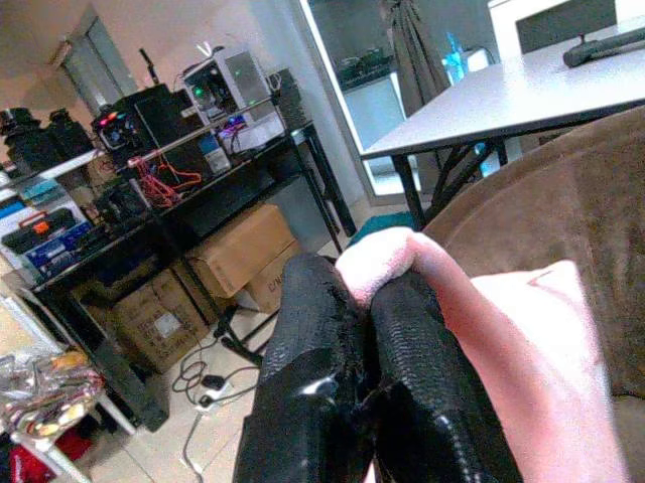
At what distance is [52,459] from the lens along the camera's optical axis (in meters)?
1.340

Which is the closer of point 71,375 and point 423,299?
point 423,299

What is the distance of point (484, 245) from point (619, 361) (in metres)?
0.237

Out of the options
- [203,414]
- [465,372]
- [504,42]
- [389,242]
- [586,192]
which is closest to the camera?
[465,372]

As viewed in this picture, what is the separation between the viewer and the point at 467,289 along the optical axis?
10.5cm

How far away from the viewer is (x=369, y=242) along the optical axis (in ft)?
0.282

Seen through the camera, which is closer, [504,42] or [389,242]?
[389,242]

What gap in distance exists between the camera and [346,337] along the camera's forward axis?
0.213 feet

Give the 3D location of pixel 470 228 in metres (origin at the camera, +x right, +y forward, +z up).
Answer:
(0.214, 0.596, 0.015)

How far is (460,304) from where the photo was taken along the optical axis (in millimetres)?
103

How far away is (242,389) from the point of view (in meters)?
1.509

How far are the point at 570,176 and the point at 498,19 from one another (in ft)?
2.835

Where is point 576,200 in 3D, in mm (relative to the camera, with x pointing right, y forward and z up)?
(340, 546, 52)

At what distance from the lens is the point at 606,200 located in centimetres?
52.5

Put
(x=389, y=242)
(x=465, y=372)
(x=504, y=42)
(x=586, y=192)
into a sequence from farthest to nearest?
(x=504, y=42), (x=586, y=192), (x=389, y=242), (x=465, y=372)

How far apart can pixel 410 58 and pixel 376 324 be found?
5.883ft

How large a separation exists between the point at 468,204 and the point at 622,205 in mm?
189

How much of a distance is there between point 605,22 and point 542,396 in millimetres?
1311

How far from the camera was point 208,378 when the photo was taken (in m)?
1.528

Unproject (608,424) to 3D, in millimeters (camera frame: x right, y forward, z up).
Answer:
(84, 120, -54)

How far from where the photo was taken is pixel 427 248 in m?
0.095

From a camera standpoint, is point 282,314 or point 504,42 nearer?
point 282,314

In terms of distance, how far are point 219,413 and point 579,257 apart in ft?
4.263
